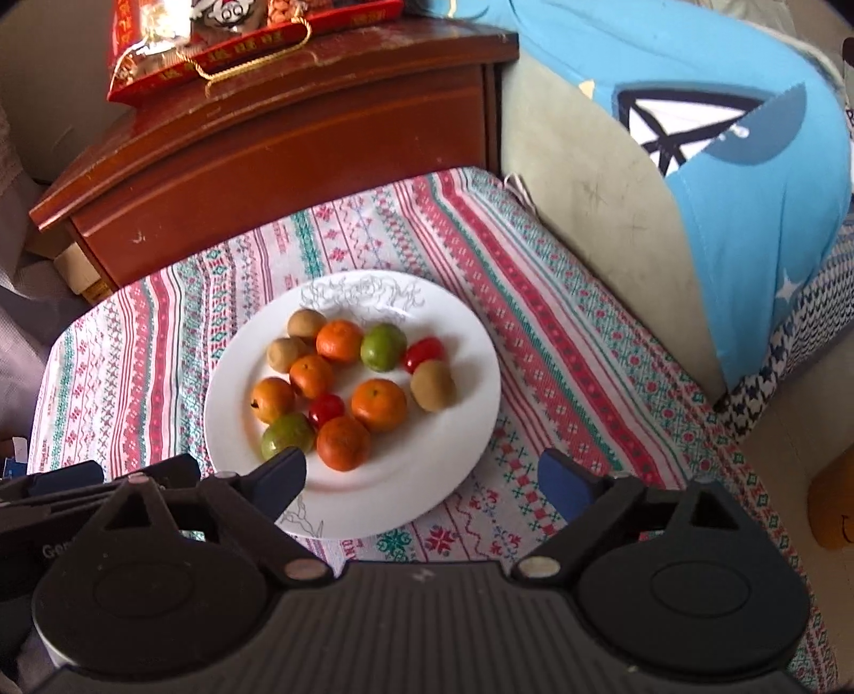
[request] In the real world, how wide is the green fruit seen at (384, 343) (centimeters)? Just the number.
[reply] 2.8
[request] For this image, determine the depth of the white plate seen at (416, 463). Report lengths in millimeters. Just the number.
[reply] 229
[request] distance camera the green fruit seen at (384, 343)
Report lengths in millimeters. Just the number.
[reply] 254
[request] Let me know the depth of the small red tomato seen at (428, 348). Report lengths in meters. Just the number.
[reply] 0.258
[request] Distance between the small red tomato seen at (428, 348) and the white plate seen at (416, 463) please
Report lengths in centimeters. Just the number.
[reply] 7.5
